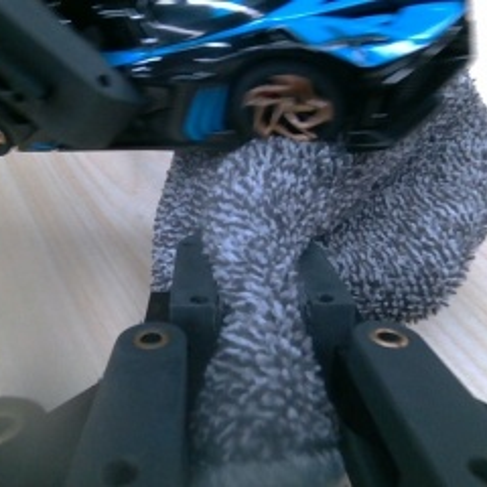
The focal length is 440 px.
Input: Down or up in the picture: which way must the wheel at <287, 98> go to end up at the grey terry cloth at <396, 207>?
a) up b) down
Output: b
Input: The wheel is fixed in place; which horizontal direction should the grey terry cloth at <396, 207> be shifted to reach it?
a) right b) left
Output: b
